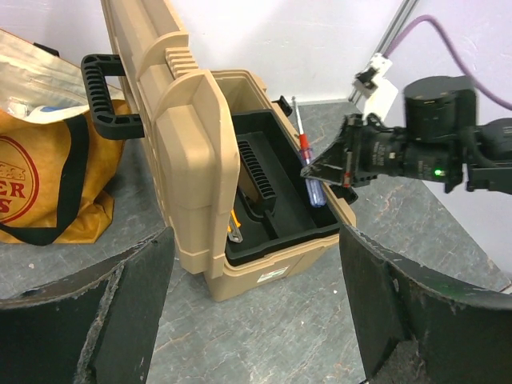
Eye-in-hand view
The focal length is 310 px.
[request] From the fingertips, how far forward (along the gripper axis) is the box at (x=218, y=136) (mm)? Tell me briefly.
[reply] 80 mm along the approach axis.
[request] If the gripper were to line up with the box, would it shift left or right? Answer in a sentence.
[reply] I'm going with left.
[request] The dotted black handle at (x=113, y=127): how far in front of the fingers, along the direction the hand points (mm)? Tell me briefly.
[reply] Close to 185 mm.
[request] Give the lateral move that would center the gripper on the dotted black handle at (x=113, y=127). (Unit: mm) Tell me briefly.
[reply] Maybe 153 mm to the left.
[request] I need to know whether the lid is less than 60 mm from the hand's fingertips. Reply YES or NO.
[reply] NO.
